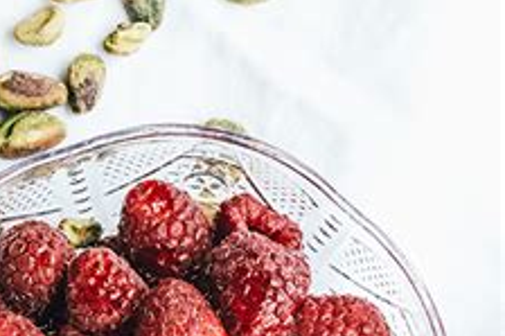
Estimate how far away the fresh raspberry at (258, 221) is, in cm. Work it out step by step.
Opposite edges: (213, 218), (302, 234)
Physical span ≈ 2.0 cm
Apparent span = √((302 - 213)² + (234 - 218)²) = 90 px
Focal length ≈ 2460 px
Distance from the camera = focal length · physical span / apparent span = 2460 · 2.0 / 90 = 54.7 cm
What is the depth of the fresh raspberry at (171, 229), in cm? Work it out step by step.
Opposite edges: (156, 179), (156, 278)
Physical span ≈ 2.1 cm
Apparent span = 278 - 179 = 99 px
Distance from the camera = focal length · physical span / apparent span = 2460 · 2.1 / 99 = 52.2 cm
